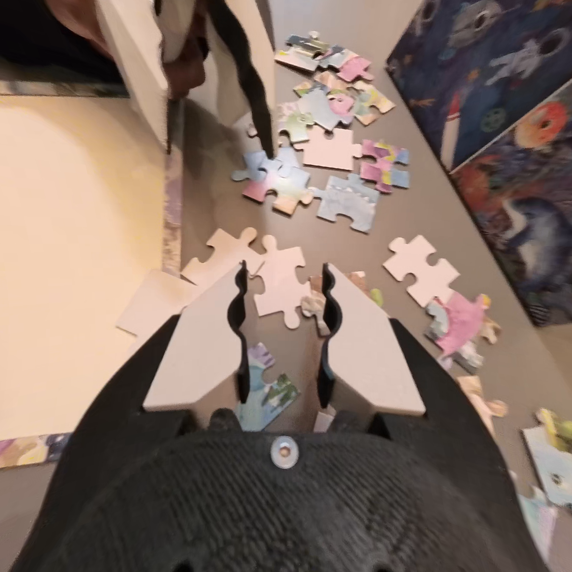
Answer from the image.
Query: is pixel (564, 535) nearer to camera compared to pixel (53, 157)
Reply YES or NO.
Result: YES
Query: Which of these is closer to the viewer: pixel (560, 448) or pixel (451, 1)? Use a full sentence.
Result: Of pixel (451, 1) and pixel (560, 448), the one nearer the lens is pixel (560, 448).
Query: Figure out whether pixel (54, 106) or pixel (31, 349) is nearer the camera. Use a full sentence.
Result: Depth-wise, of pixel (31, 349) and pixel (54, 106), the nearer is pixel (31, 349).
